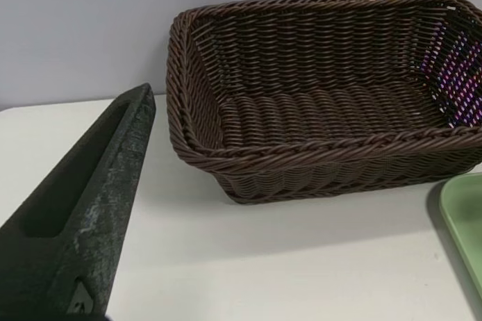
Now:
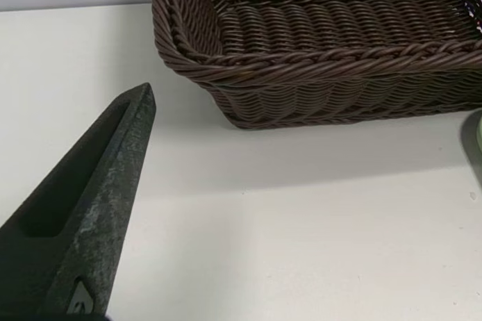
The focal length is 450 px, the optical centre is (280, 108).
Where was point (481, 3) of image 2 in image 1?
[442, 88]
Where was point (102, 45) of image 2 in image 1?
hidden
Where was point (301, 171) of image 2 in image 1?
[290, 240]
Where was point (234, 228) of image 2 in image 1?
[234, 291]
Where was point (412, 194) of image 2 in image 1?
[386, 257]
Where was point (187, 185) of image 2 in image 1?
[195, 254]
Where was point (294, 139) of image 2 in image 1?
[284, 211]
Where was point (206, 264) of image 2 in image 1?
out of view
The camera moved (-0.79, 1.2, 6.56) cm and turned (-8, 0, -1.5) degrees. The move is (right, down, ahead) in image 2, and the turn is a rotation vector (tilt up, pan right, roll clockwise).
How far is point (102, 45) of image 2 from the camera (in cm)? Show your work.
In image 1: hidden, so can't triangulate
Estimated depth ≈ 37.9 cm
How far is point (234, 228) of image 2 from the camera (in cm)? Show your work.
In image 1: (234, 291)
Lens distortion: small
Corrected for the turn = (234, 291) rotated by (8, 0, 1.5) degrees = (232, 220)
Disparity in y = 220 - 228 = -8 px, too small to triangulate
Estimated depth ≈ 28.1 cm
